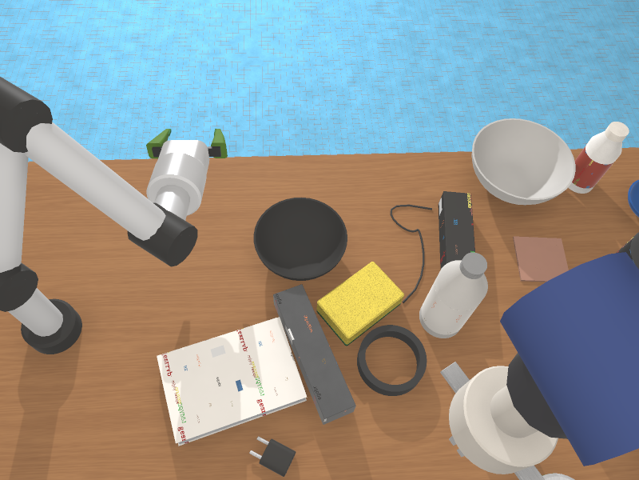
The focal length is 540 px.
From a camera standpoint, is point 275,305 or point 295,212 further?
point 295,212

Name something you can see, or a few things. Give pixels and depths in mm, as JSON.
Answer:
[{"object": "box", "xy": [314, 354], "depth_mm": 724}, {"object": "bowl", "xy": [521, 162], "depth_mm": 944}]

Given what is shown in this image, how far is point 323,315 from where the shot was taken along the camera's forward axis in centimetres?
77.4

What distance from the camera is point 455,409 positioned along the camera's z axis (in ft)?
1.561

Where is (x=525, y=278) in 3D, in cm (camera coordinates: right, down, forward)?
(32.0, 6.0, 83.2)

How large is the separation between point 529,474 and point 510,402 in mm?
102

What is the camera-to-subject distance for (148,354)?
0.753 metres

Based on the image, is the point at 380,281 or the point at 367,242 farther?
the point at 367,242

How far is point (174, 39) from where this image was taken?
2.102 meters

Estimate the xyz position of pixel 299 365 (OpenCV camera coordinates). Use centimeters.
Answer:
(-2.7, 17.2, 74.0)

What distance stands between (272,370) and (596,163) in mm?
600

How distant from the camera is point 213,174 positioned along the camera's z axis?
2.993ft

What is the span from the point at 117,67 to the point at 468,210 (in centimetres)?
164.7

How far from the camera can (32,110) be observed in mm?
503

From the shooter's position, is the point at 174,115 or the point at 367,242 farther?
the point at 174,115

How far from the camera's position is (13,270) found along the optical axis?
0.595 metres

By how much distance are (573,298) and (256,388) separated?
48.9 cm

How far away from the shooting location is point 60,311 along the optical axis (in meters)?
0.743
